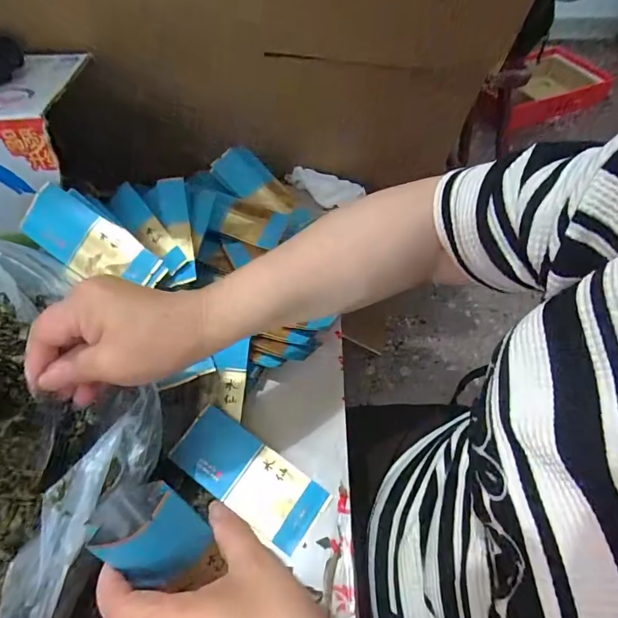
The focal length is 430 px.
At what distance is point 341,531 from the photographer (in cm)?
33.6

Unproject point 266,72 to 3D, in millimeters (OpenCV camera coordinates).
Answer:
(-44, -245, 448)

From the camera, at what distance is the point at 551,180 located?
10.01 inches

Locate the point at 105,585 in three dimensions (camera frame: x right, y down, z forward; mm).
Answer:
(-109, 148, 231)

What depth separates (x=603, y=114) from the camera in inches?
19.28

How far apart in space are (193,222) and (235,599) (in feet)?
1.09

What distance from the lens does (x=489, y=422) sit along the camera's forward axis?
0.25 meters

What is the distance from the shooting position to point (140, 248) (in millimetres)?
399

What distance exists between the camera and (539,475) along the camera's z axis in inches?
8.63

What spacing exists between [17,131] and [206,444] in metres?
0.30

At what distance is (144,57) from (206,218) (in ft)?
0.75

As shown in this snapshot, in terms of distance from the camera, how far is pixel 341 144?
22.49 inches

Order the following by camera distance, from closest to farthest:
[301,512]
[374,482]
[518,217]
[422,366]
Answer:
[518,217], [301,512], [374,482], [422,366]

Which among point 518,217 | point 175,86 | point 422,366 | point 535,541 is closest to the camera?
point 535,541

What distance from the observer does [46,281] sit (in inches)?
13.44

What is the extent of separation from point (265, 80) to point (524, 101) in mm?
286

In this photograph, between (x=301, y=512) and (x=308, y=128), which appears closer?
(x=301, y=512)

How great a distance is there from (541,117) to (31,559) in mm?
617

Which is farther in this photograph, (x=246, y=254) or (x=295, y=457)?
(x=246, y=254)

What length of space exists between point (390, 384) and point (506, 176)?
33.99 inches

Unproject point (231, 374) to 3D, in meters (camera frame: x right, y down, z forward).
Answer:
(-0.069, 0.059, 0.388)

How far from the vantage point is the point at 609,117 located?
49.2 cm
